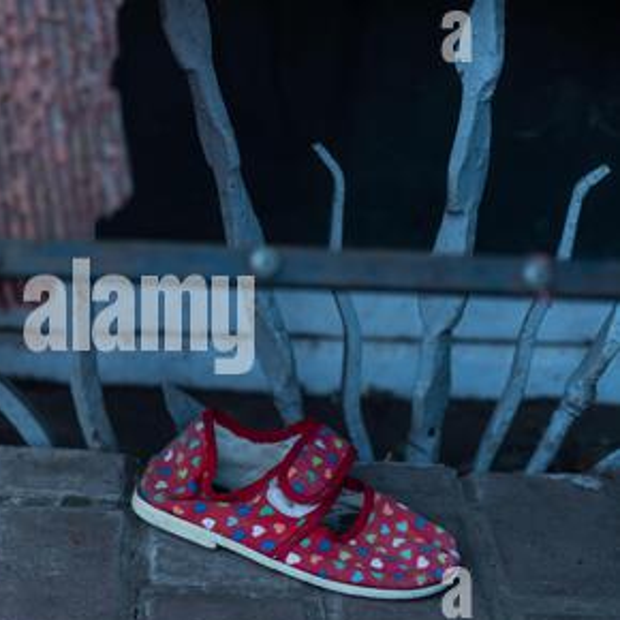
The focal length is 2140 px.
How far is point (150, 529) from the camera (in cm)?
108.2
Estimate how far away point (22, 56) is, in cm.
84.9
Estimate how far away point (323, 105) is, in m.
1.13
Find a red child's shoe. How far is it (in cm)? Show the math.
Pixel: (291, 509)
Endpoints: (155, 458), (454, 565)
Span in pixels = √((454 − 155)² + (565 − 458)²) = 318 px
Actual span ≈ 15.7 cm
Depth = focal length × actual span ÷ span in pixels = 2140 × 15.7 ÷ 318 = 105.7 cm
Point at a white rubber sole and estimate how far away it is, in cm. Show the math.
Pixel: (268, 561)
Endpoints: (135, 514), (445, 589)
Span in pixels = √((445 − 135)² + (589 − 514)²) = 319 px
Actual span ≈ 15.9 cm
Depth = focal length × actual span ÷ span in pixels = 2140 × 15.9 ÷ 319 = 106.7 cm
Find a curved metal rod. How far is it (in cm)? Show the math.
Pixel: (347, 321)
Endpoints: (321, 144), (362, 460)
Span in pixels = √((362 − 321)² + (460 − 144)²) = 319 px
Actual span ≈ 16.7 cm
Depth = focal length × actual span ÷ span in pixels = 2140 × 16.7 ÷ 319 = 112.0 cm
